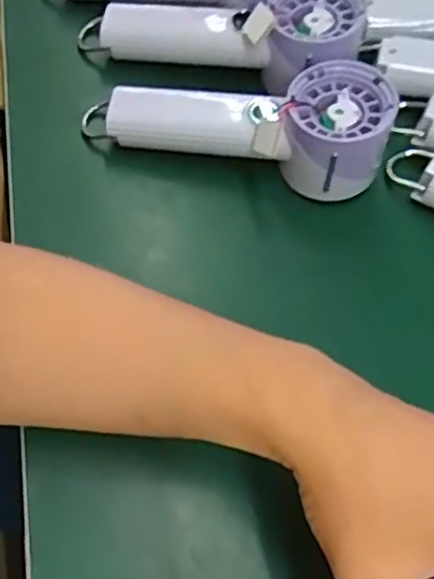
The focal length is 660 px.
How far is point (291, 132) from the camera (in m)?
0.393
